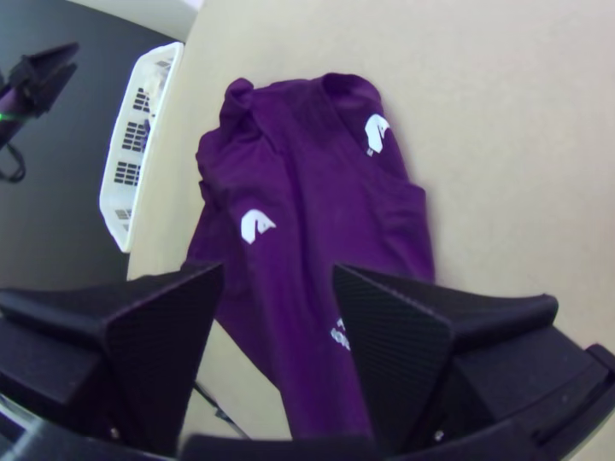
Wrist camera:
Prompt: Give the depth of pixel (291,93) relative to the camera. A rough figure will do. Use a full sentence.
Response: Pixel (291,93) sits 0.31m from the camera.

Prompt: Checking: how far is pixel (499,259) from my camera right now? A rough figure will do. Use a full sentence.
Response: From where the picture was taken, pixel (499,259) is about 0.21m away.

Prompt: Is pixel (350,72) nearer to the point the photo was taken from than pixel (140,98)? Reply YES or NO.
Response: YES

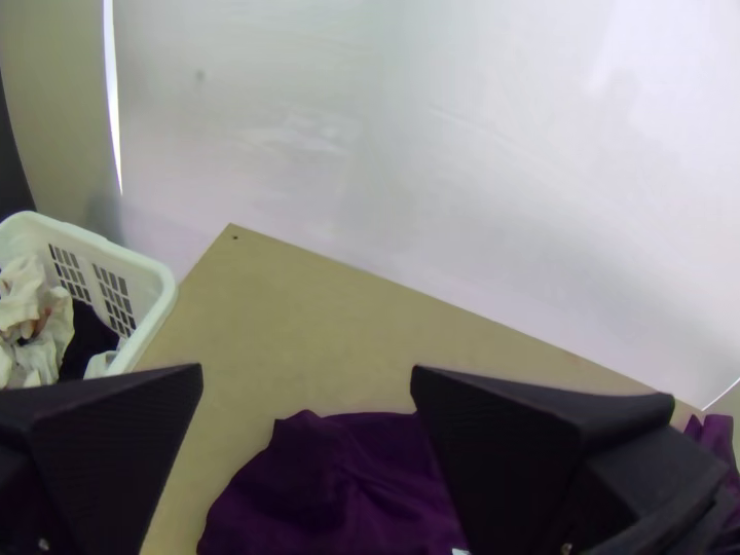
Prompt: Give the depth of pixel (290,334) relative to the camera. A rough figure will do. Use a full sentence.
Response: Pixel (290,334) sits 0.40m from the camera.

Prompt: Checking: how far is pixel (566,370) from my camera right now? A rough figure will do. Use a full sentence.
Response: From where the picture was taken, pixel (566,370) is about 0.50m away.

Prompt: Is pixel (498,542) nearer to the point the photo was taken from than pixel (274,200)? Reply YES or NO.
Response: YES

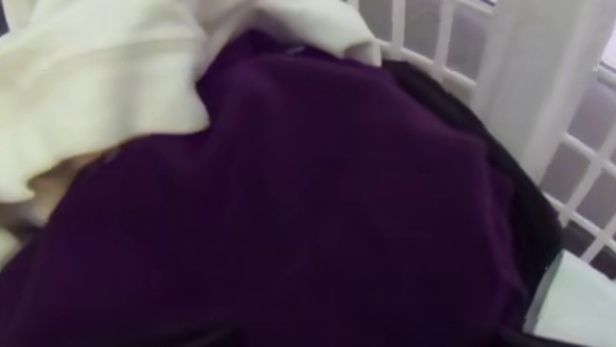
Prompt: Give the depth of pixel (584,143) relative to the camera. A rough figure will do. Use a full sentence.
Response: Pixel (584,143) sits 0.19m from the camera.

Prompt: Checking: how far is pixel (470,96) from my camera right now? A rough figure will do. Use a full sentence.
Response: From where the picture was taken, pixel (470,96) is about 0.21m away.

